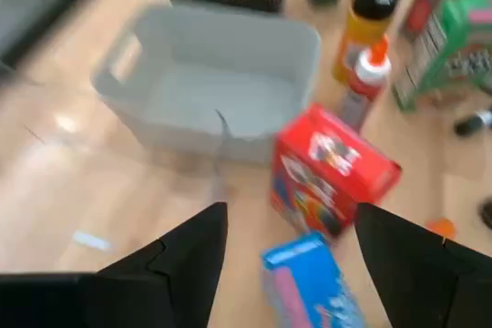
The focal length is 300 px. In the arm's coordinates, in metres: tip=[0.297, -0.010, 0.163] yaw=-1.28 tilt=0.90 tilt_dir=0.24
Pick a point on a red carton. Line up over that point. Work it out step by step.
Red carton: pixel (333, 173)
Spot straight below the gripper: (282, 251)
Gap right in the image ≈ 0.033 m
Gap up in the image ≈ 0.048 m
Image right, in the arm's axes = (cos(yaw), sin(yaw)) = (cos(-1.28), sin(-1.28)) = (0.287, -0.958)
Image up, in the arm's axes = (-sin(yaw), cos(yaw)) = (0.958, 0.287)
Move = gap right · image right + gap up · image up = 0.033 · (0.287, -0.958) + 0.048 · (0.958, 0.287) = (0.055, -0.018) m
Target = tip + move = (0.297, -0.010) + (0.055, -0.018) = (0.352, -0.028) m
Distance to move = √(0.055² + (-0.018)²) = 0.058 m
Lined up before moving (within 0.02 m)? 0.058 ≥ 0.02, so no
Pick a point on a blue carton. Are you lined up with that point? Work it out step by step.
Blue carton: pixel (307, 291)
Spot straight below the gripper: (282, 251)
Gap right in the image ≈ 0.012 m
Gap up in the image ≈ -0.019 m
Image right, in the arm's axes = (cos(yaw), sin(yaw)) = (cos(-1.28), sin(-1.28)) = (0.287, -0.958)
Image up, in the arm's axes = (-sin(yaw), cos(yaw)) = (0.958, 0.287)
Move = gap right · image right + gap up · image up = 0.012 · (0.287, -0.958) + (-0.019) · (0.958, 0.287) = (-0.015, -0.017) m
Target = tip + move = (0.297, -0.010) + (-0.015, -0.017) = (0.282, -0.027) m
Distance to move = √((-0.015)² + (-0.017)²) = 0.023 m
Lined up (within 0.02 m)? 0.023 ≥ 0.02, so no
